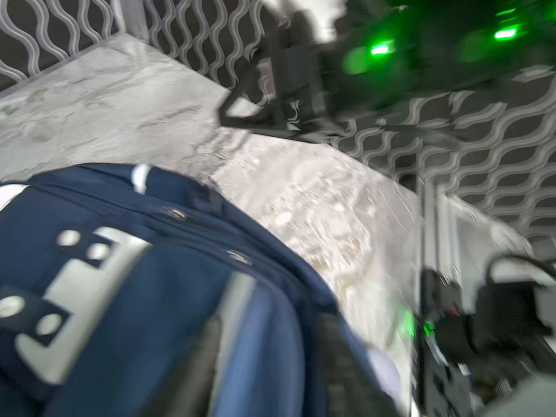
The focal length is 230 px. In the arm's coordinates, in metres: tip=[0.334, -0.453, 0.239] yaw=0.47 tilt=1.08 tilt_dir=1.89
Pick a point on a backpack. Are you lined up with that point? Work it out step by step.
Backpack: at (127, 301)
Going straight down, the gripper lands at: (223, 358)
Error right in the picture ≈ -0.091 m
Error up in the picture ≈ 0.034 m
Picture right, in the arm's axes = (cos(yaw), sin(yaw)) = (cos(0.47), sin(0.47)) = (0.892, 0.453)
Picture up, in the arm's axes = (-sin(yaw), cos(yaw)) = (-0.453, 0.892)
Move = error right × picture right + error up × picture up = -0.091 × (0.892, 0.453) + 0.034 × (-0.453, 0.892) = (-0.097, -0.011) m
New position = tip + move = (0.334, -0.453) + (-0.097, -0.011) = (0.237, -0.464) m
Length of the move = √((-0.097)² + (-0.011)²) = 0.098 m
Lined up (within 0.02 m)? 0.098 ≥ 0.02, so no
